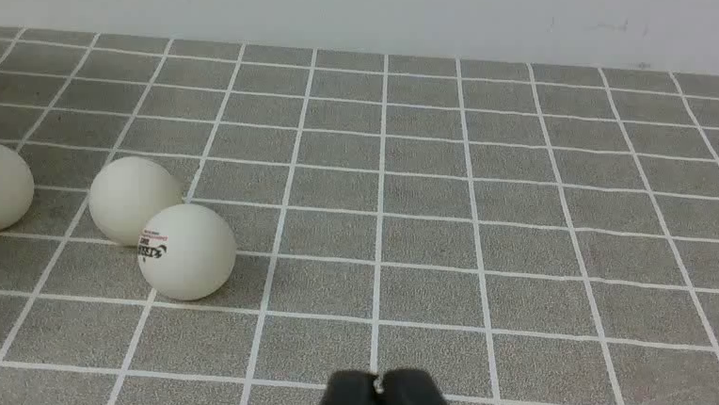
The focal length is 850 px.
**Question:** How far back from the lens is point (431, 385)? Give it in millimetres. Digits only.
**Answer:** 109

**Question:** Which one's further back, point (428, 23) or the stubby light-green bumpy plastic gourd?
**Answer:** No stubby light-green bumpy plastic gourd visible

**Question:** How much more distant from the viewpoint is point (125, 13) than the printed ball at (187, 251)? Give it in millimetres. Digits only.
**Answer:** 221

